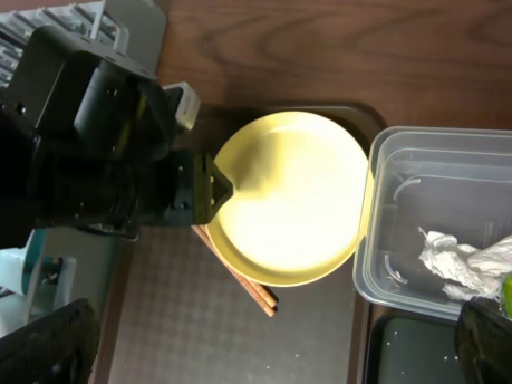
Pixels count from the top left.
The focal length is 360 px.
the round yellow plate at (291, 161) side relative to gripper (left/right) ... right
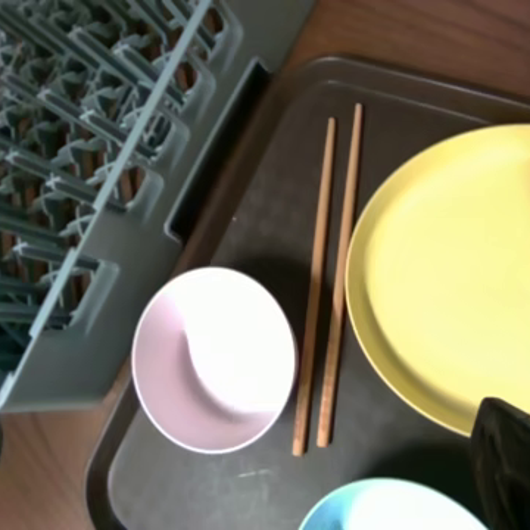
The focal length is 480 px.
the round yellow plate at (526, 273) side relative to gripper (left/right) ... right
